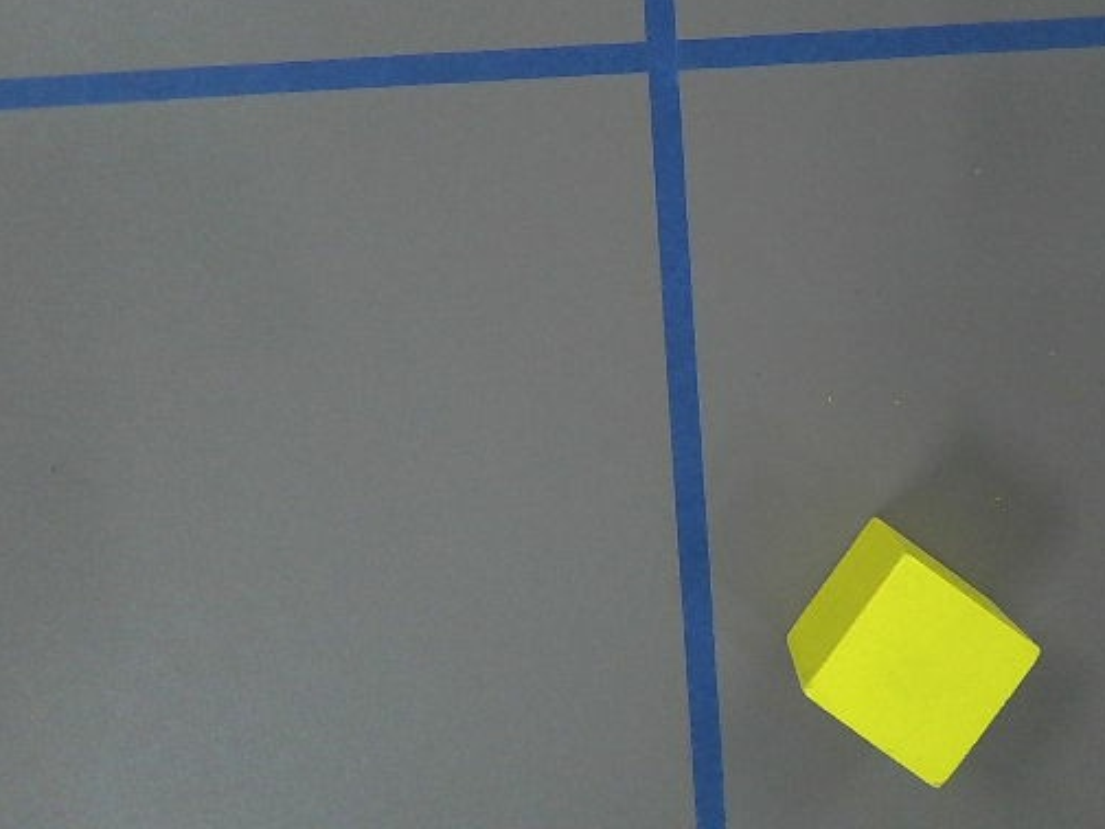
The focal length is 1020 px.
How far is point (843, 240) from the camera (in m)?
0.34
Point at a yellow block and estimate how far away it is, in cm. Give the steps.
Position in the image: (900, 648)
Opposite edges: (820, 590), (992, 716)
Apparent size = sqrt((992 - 820)^2 + (716 - 590)^2) = 213 px
True size: about 6.3 cm
Depth = focal length * true size / apparent size = 1020 * 6.3 / 213 = 30.2 cm
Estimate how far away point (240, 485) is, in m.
0.33
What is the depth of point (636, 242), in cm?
33.4
